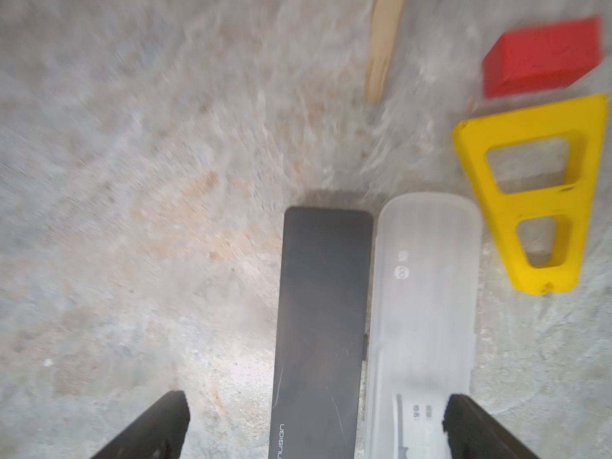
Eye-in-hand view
In this image, how far are the gripper's fingertips from the yellow block at pixel (534, 194), in metres? Roughly is fine. 0.21
How far are the tips of the gripper jaws from the red block at pixel (540, 54), in metres? Roughly is fine. 0.24
